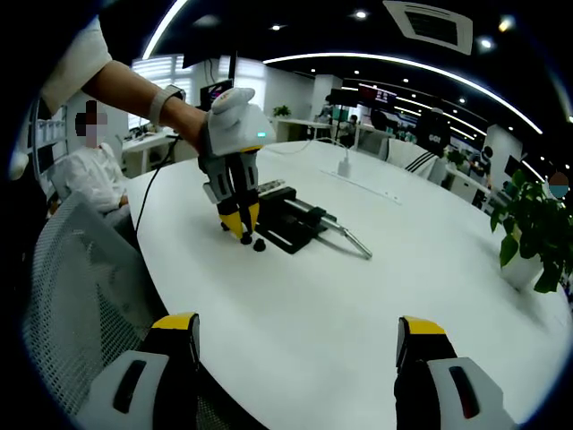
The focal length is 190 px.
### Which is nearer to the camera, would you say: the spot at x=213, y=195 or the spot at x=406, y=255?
The spot at x=213, y=195.

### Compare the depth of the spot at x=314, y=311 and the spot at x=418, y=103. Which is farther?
The spot at x=418, y=103.

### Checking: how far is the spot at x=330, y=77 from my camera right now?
About 442.3 cm.

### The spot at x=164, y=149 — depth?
About 269.2 cm.

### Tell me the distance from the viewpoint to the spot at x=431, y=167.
About 88.8 cm.

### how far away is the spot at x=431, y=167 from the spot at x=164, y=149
About 388.5 cm.

